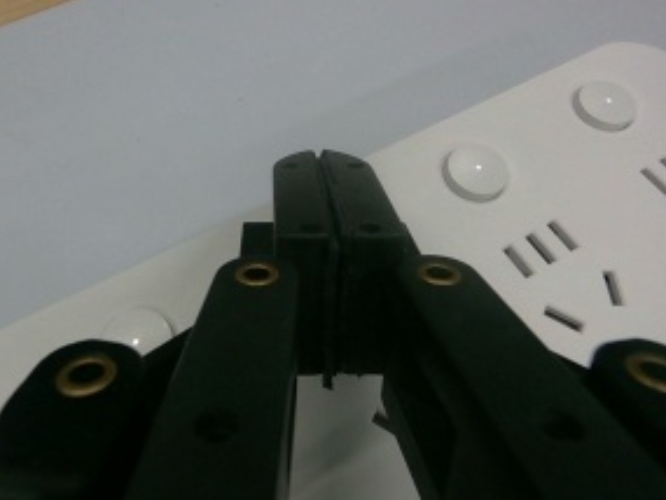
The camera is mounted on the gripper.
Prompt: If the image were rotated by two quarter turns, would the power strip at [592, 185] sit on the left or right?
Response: left

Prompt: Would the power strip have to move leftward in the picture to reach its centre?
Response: yes

